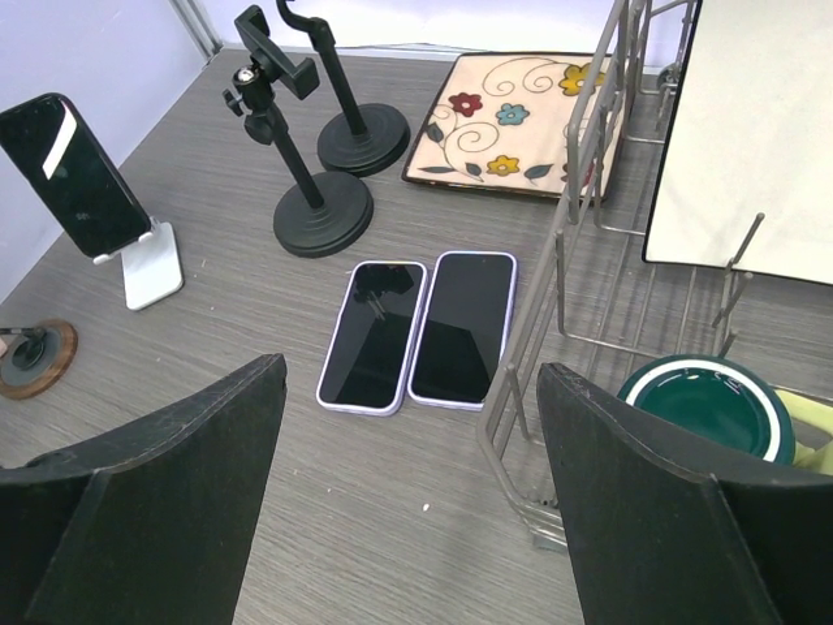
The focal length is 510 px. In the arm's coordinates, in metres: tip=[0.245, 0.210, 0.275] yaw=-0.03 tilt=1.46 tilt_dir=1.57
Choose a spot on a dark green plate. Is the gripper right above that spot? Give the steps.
Dark green plate: pixel (710, 396)
Where the gripper would land: (503, 532)
Gap right in the picture: about 0.121 m
Gap up in the picture: about 0.038 m
Picture right, in the arm's axes = (cos(yaw), sin(yaw)) = (cos(-0.03), sin(-0.03)) = (1.000, -0.030)
Picture up, in the arm's axes = (-sin(yaw), cos(yaw)) = (0.030, 1.000)
Move = gap right * picture right + gap up * picture up = 0.121 * (1.000, -0.030) + 0.038 * (0.030, 1.000) = (0.122, 0.034) m
New position = tip + move = (0.245, 0.210) + (0.122, 0.034) = (0.367, 0.244) m
Distance to move = sqrt(0.122^2 + 0.034^2) = 0.127 m
Lined up (within 0.02 m)? 0.127 >= 0.02, so no
